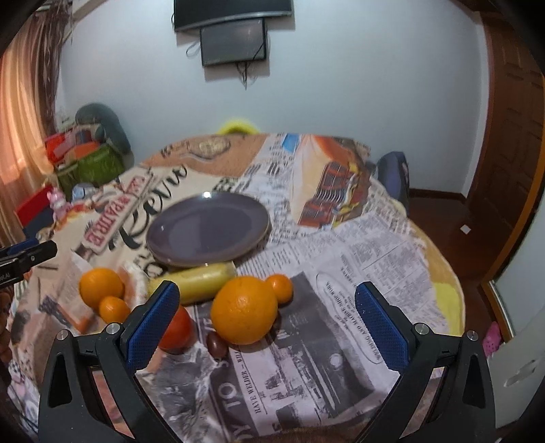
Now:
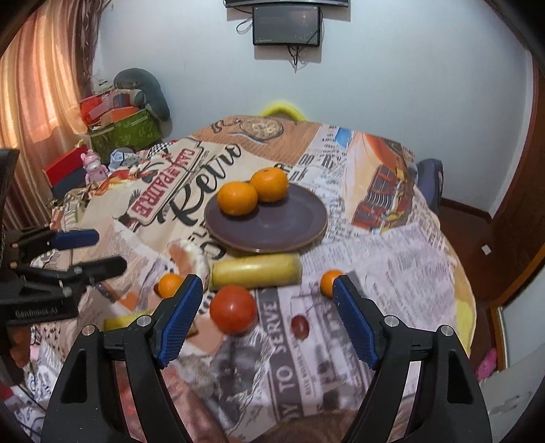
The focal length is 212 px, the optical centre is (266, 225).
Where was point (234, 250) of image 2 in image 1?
[173, 267]
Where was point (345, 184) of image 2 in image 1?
[292, 186]
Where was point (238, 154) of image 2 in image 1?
[184, 174]
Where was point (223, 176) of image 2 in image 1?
[169, 197]
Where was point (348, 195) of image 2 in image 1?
[295, 196]
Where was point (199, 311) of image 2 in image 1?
hidden
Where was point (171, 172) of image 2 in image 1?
[122, 201]
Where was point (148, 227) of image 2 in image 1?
[101, 255]
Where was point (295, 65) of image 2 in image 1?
[244, 82]
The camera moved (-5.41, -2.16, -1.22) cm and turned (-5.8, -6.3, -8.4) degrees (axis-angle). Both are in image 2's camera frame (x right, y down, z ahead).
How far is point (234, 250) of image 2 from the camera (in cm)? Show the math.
Match in image 1: (173, 267)
Lens distortion: too large to triangulate
Depth ~ 29.4 cm
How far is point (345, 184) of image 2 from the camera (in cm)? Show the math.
Match in image 1: (292, 186)
Lens distortion: too large to triangulate
Depth ~ 42.1 cm
